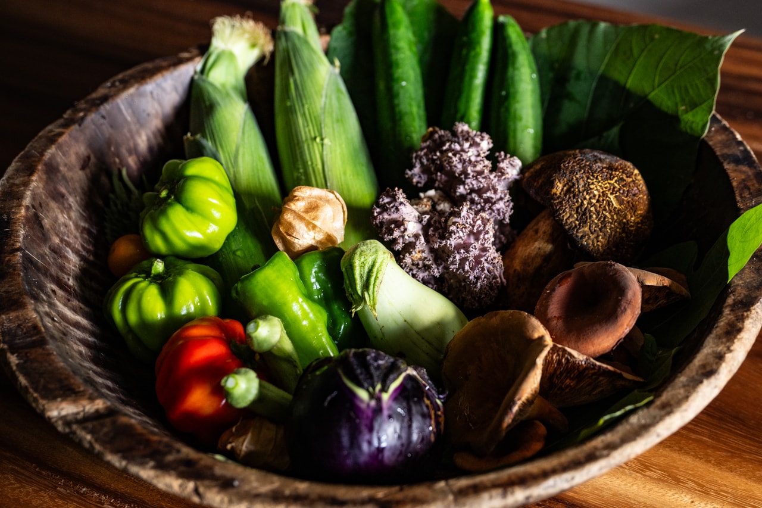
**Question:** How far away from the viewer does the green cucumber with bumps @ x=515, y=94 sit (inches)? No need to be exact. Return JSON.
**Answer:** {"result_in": 26}

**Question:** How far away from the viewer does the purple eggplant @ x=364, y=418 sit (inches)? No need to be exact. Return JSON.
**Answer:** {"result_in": 17}

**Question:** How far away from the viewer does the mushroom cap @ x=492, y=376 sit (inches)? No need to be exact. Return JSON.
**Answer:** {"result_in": 19}

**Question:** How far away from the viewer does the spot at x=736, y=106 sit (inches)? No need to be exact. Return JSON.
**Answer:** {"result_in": 31}

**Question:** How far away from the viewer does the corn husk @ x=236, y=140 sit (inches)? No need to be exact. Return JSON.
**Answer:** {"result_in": 26}

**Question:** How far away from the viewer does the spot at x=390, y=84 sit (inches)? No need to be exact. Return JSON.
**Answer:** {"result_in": 26}

